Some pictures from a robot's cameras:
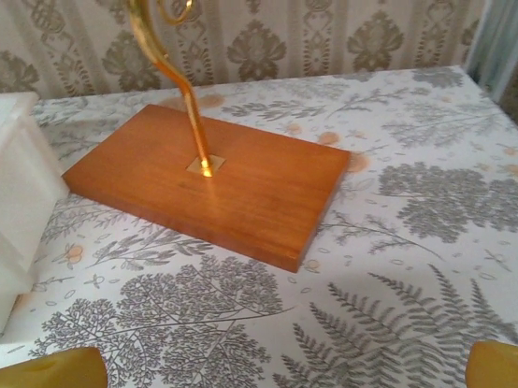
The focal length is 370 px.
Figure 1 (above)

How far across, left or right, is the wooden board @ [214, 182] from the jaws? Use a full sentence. The sideways correction needed to align the end effector with the wooden board @ [214, 182] is 5.3 cm to the left.
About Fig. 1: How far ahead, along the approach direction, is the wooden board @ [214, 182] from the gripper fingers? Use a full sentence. The fingertips would come level with the wooden board @ [214, 182] after a forward move of 20.6 cm.
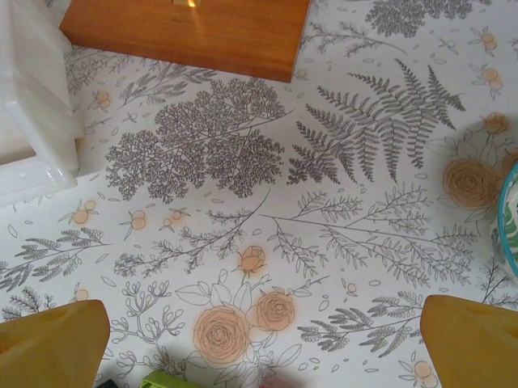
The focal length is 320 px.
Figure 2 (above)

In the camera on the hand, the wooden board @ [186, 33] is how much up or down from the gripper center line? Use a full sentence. The gripper's vertical error to the wooden board @ [186, 33], expressed in its own frame, is 8.3 cm up.
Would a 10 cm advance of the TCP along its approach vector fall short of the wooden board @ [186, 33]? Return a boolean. true
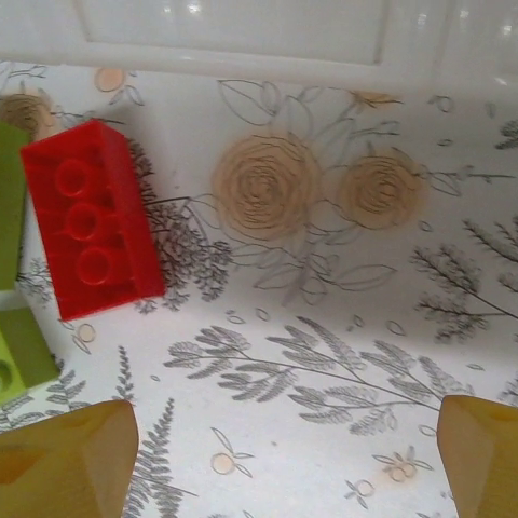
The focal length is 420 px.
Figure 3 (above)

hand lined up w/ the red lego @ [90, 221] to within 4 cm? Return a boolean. false
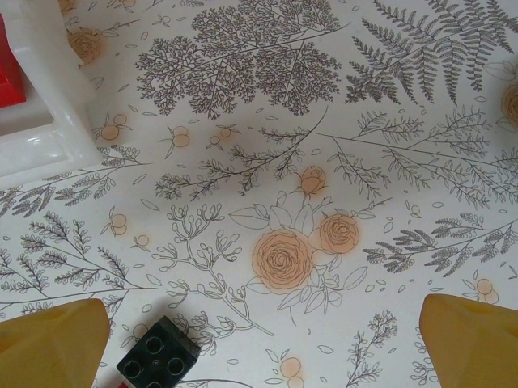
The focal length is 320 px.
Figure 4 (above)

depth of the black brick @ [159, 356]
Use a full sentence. The picture puts the black brick @ [159, 356] at a depth of 17.0 cm.
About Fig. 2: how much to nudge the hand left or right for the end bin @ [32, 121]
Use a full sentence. I need to move sideways to line up with the end bin @ [32, 121], and the move is 14.4 cm to the left.
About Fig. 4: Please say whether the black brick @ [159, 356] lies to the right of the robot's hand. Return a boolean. false
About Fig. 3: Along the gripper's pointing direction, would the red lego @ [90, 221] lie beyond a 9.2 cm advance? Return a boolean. false
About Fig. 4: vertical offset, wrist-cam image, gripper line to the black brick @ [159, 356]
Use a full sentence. From the hand camera's perspective, the black brick @ [159, 356] is offset from the gripper centerline by 8.0 cm down.
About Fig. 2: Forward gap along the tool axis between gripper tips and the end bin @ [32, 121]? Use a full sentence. The fingertips would come level with the end bin @ [32, 121] after a forward move of 13.0 cm.
